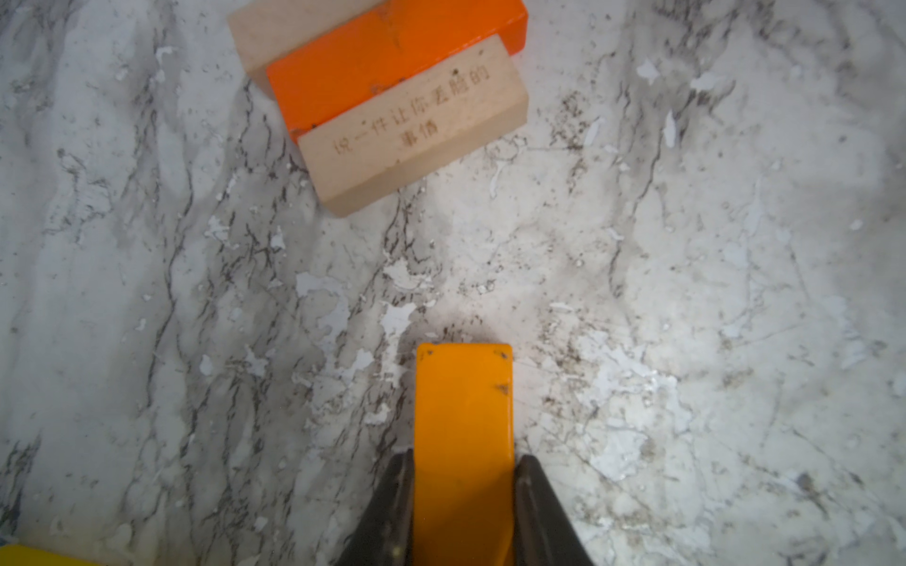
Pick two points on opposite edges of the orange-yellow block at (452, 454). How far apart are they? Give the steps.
True size ≈ 2.6 cm
Opposite edges: (414, 454), (513, 455)
Size in the image = √((513 - 414)² + (455 - 454)²) = 99 px
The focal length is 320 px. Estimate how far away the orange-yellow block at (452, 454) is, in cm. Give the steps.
Depth = focal length · true size / size in the image = 320 · 2.6 / 99 = 8.4 cm
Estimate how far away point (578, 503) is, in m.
0.102
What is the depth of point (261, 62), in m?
0.115
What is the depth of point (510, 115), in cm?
10.9
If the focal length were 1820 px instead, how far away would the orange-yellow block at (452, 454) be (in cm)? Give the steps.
Depth = focal length · true size / size in the image = 1820 · 2.6 / 99 = 47.8 cm
